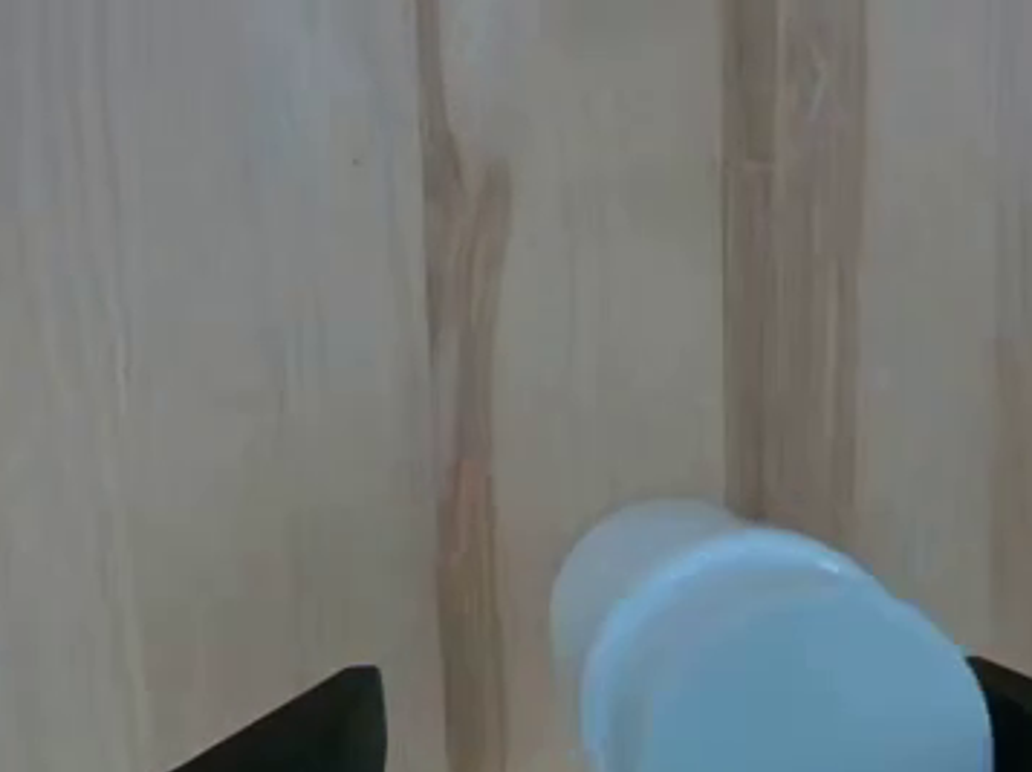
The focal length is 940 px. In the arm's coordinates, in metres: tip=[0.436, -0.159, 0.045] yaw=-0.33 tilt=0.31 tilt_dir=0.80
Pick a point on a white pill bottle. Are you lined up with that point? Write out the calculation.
White pill bottle: pixel (776, 718)
Where the gripper would land: (654, 690)
Offset right in the image ≈ 0.007 m
Offset up in the image ≈ 0.002 m
Image right, in the arm's axes = (cos(yaw), sin(yaw)) = (cos(-0.33), sin(-0.33)) = (0.946, -0.324)
Image up, in the arm's axes = (-sin(yaw), cos(yaw)) = (0.324, 0.946)
Move = offset right × image right + offset up × image up = 0.007 × (0.946, -0.324) + 0.002 × (0.324, 0.946) = (0.007, 0.000) m
New position = tip + move = (0.436, -0.159) + (0.007, 0.000) = (0.443, -0.159) m
Distance to move = √(0.007² + 0.000²) = 0.007 m
Lined up (within 0.02 m)? 0.007 < 0.02, so yes
